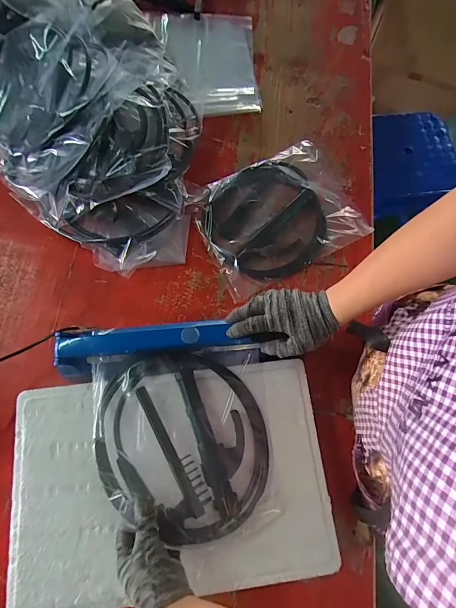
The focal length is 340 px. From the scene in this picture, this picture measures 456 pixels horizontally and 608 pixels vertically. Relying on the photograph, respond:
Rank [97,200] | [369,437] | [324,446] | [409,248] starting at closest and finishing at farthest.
1. [409,248]
2. [369,437]
3. [324,446]
4. [97,200]

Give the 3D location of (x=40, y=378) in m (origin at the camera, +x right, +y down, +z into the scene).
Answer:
(-0.310, 0.124, 0.568)

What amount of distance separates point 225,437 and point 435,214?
1.215 feet

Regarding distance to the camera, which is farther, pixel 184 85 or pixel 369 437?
pixel 184 85

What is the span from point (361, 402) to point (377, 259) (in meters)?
0.187

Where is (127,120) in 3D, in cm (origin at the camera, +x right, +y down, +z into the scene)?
(-17.8, -32.5, 60.9)

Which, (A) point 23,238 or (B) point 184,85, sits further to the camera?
(B) point 184,85

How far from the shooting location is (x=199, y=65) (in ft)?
2.574

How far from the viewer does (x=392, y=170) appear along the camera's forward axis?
3.210 feet

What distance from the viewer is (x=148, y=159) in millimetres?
595

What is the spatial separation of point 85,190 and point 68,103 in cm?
14.8

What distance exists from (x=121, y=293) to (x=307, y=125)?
53.6 centimetres

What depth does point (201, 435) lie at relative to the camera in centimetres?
47.1

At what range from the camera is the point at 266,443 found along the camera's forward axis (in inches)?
19.15

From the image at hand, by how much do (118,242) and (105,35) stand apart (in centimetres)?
46.9

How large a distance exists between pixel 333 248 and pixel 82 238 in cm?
46.5

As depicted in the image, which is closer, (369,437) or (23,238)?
(369,437)

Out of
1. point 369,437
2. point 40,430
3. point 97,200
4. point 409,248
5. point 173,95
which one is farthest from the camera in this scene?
point 173,95

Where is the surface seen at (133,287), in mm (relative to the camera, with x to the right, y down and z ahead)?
(-171, -31, 625)

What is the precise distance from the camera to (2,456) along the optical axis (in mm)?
536

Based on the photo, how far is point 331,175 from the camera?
0.696 meters

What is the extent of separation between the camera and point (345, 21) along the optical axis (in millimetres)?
842

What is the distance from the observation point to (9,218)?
2.201 ft
